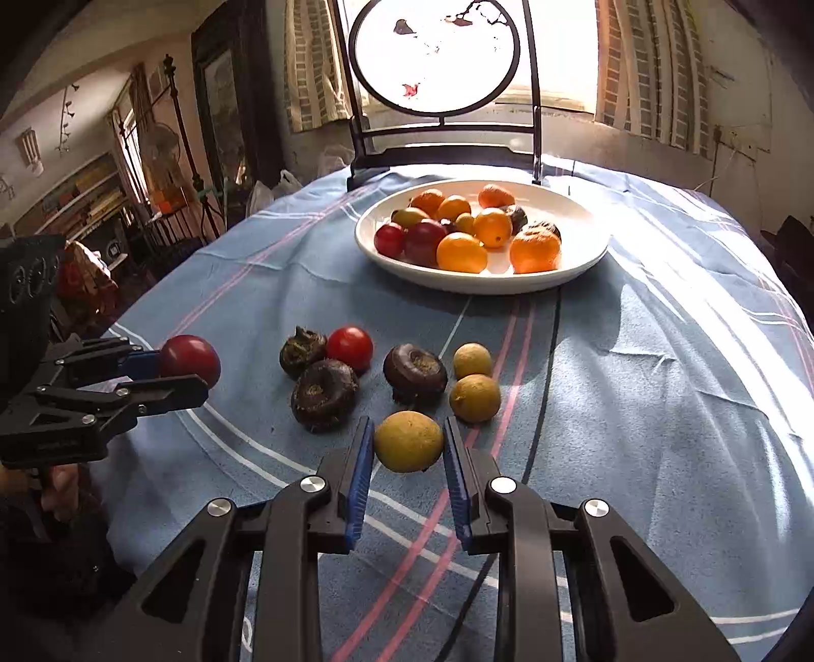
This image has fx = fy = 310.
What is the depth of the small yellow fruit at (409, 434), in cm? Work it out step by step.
True size ~ 2.4 cm
Edges: (409, 410), (409, 472)
Apparent size = 472 - 410 = 62 px
Depth = focal length * true size / apparent size = 310 * 2.4 / 62 = 12.0 cm
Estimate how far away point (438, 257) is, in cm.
24.7
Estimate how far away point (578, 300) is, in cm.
21.8
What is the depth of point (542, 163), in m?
0.532
